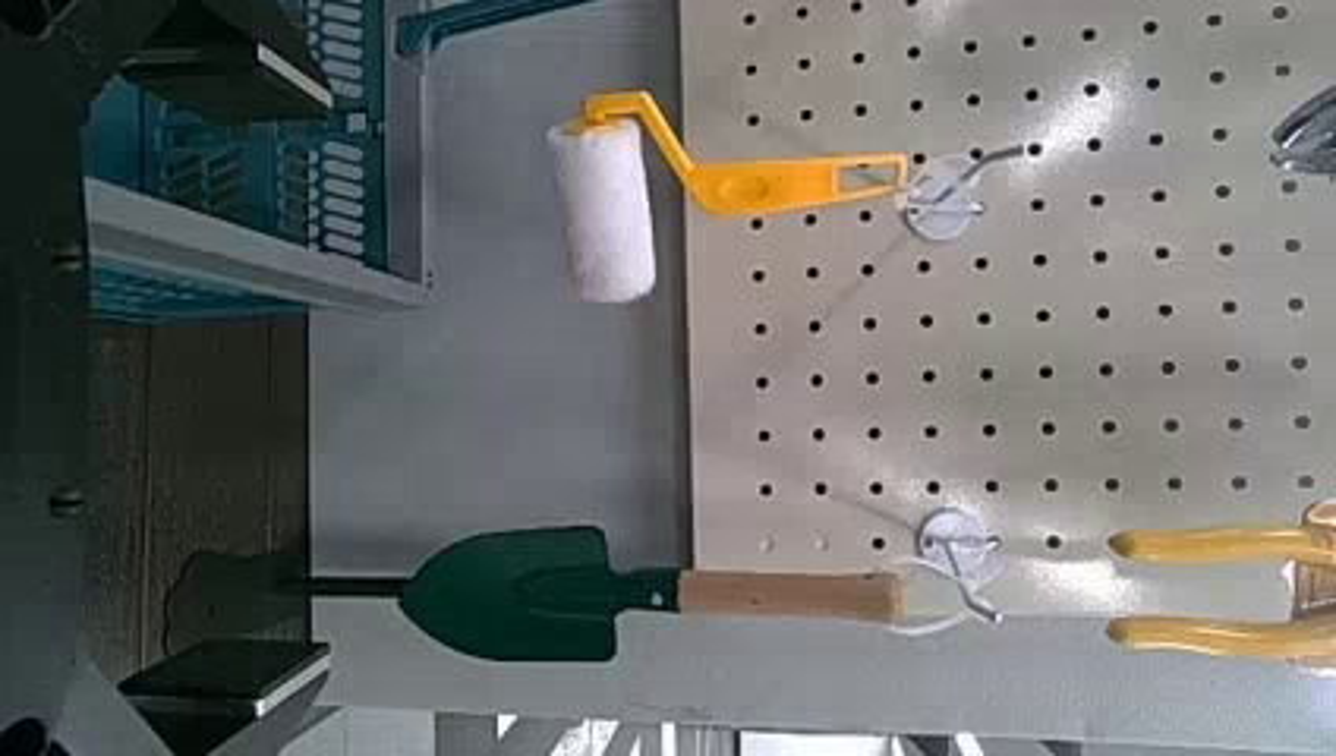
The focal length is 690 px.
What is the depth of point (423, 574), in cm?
29.7
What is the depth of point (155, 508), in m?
0.34
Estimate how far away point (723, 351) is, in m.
0.37
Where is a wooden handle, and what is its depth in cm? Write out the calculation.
Location: (738, 593)
Edge pixels: (678, 595), (902, 598)
Size in pixels = sqrt((902 - 678)^2 + (598 - 595)^2) = 224 px
Actual size: about 8.8 cm
Distance from the camera = focal length * actual size / size in pixels = 690 * 8.8 / 224 = 27.1 cm
